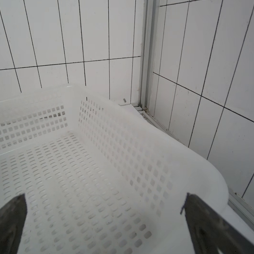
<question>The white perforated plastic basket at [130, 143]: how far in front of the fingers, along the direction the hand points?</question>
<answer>0.143m</answer>
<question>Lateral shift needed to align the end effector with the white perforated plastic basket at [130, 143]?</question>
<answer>0.038m right</answer>
